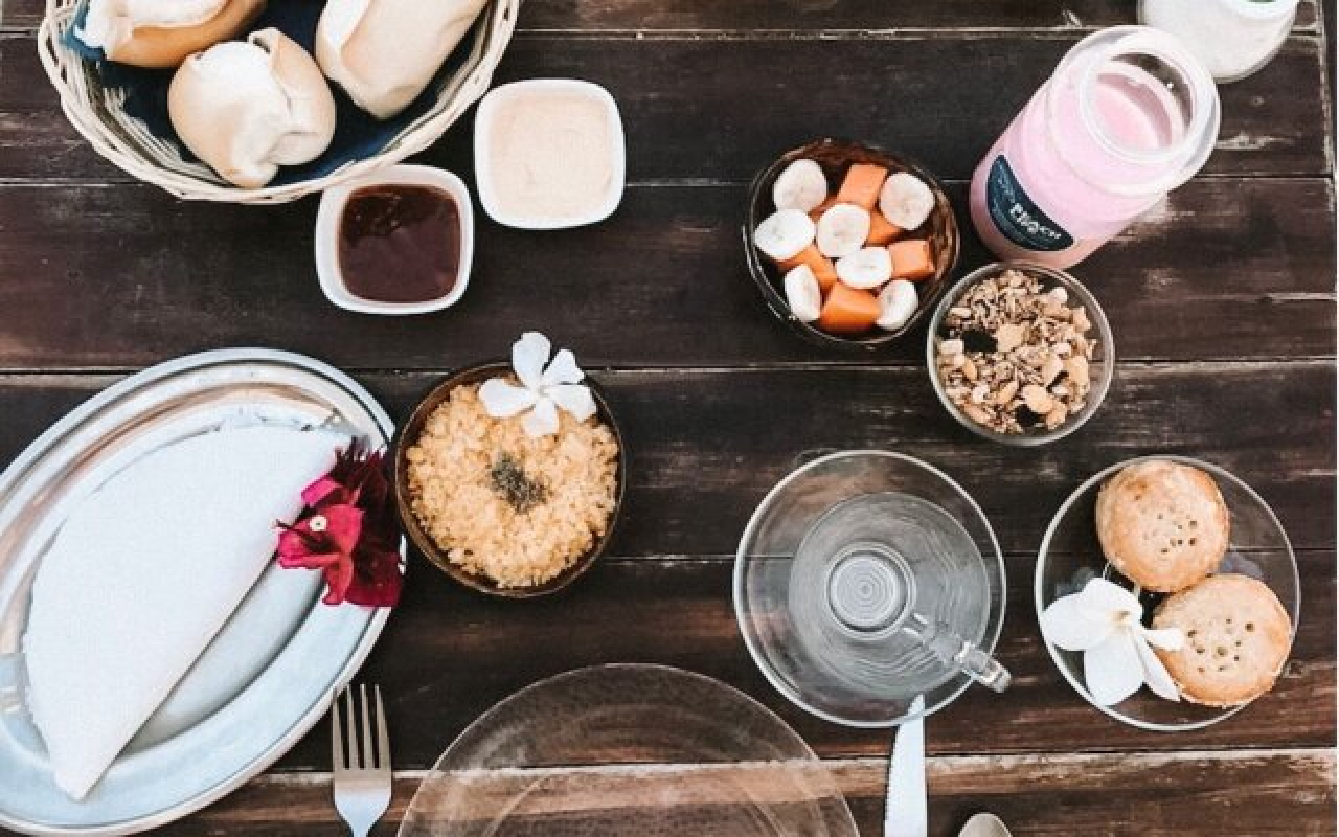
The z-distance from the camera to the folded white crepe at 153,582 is 37.3 inches.
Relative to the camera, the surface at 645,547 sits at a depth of 39.5 inches.
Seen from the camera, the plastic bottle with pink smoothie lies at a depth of 36.1 inches.
